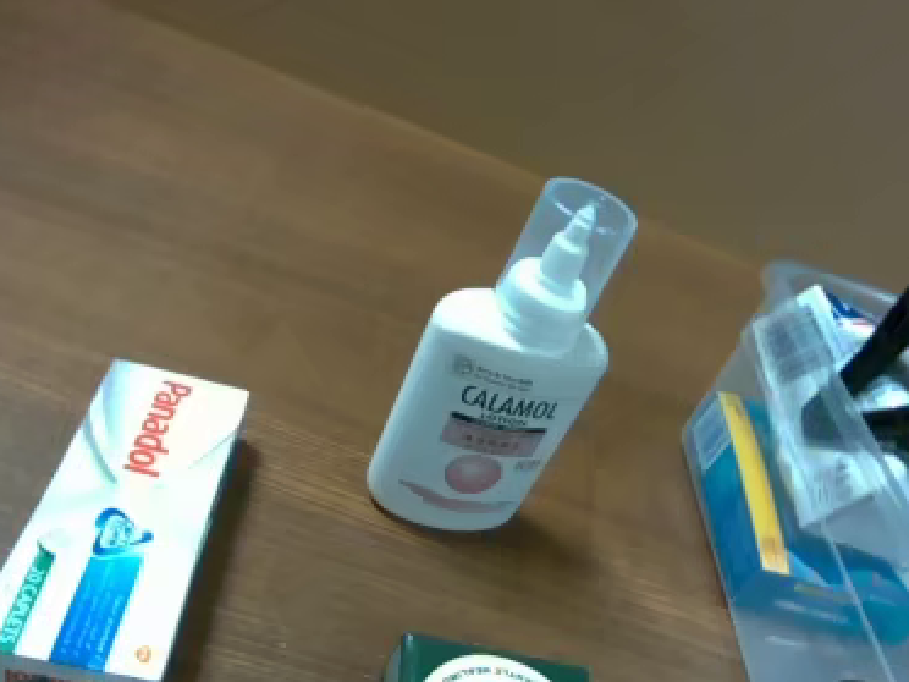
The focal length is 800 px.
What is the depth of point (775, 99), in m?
0.531
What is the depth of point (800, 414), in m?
0.322
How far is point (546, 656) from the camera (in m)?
0.287
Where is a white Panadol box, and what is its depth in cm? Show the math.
Position in the image: (81, 609)
Endpoints: (33, 515), (195, 564)
Size in pixels = sqrt((195 - 33)**2 + (564 - 515)**2) = 169 px
True size ~ 4.9 cm
Depth = focal length * true size / size in pixels = 800 * 4.9 / 169 = 23.2 cm
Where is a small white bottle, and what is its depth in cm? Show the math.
Position in the image: (509, 363)
Endpoints: (430, 318), (587, 397)
Size in pixels = sqrt((587 - 430)**2 + (397 - 318)**2) = 176 px
True size ~ 6.0 cm
Depth = focal length * true size / size in pixels = 800 * 6.0 / 176 = 27.3 cm
